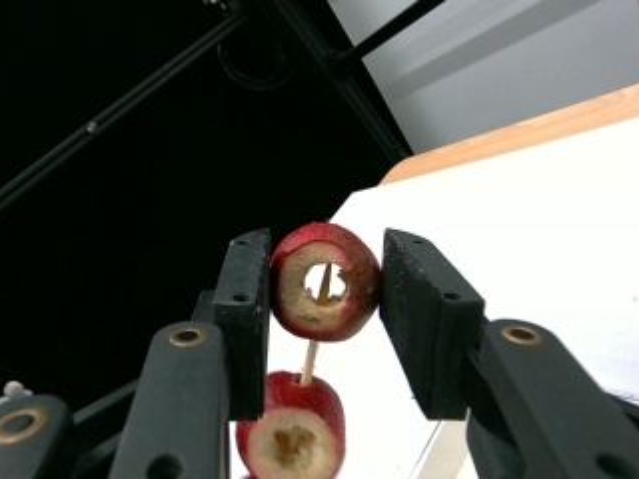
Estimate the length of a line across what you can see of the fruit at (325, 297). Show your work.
Physical size ~ 2.5 cm
Edges: (325, 222), (325, 340)
Size in pixels = 340 - 222 = 118 px
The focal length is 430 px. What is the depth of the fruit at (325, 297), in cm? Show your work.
Depth = focal length * physical size / size in pixels = 430 * 2.5 / 118 = 9.1 cm
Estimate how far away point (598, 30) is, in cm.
121.2
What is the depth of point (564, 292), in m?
0.24
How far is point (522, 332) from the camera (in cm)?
7.0
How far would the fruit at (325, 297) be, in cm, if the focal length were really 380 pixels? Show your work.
Depth = focal length * physical size / size in pixels = 380 * 2.5 / 118 = 8.1 cm
